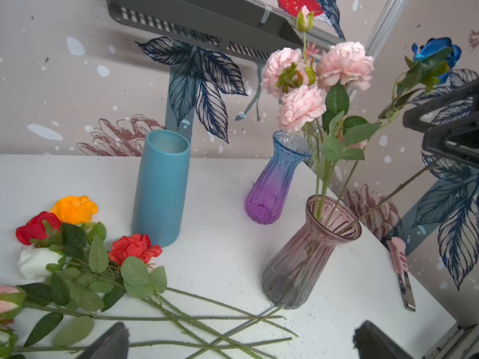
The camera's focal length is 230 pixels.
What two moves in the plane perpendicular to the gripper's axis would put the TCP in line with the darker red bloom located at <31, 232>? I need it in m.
0.342 m left, 0.126 m down
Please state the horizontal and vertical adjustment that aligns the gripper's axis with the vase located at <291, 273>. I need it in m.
0.099 m right, 0.220 m down
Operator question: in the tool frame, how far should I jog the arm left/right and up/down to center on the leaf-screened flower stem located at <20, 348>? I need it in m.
0.287 m left, 0.211 m down
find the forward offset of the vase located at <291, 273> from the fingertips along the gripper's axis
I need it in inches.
10.5 in
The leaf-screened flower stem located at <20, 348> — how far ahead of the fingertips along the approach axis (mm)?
131 mm
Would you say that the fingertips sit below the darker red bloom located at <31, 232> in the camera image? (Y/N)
Y
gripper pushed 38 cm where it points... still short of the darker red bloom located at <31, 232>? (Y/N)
N
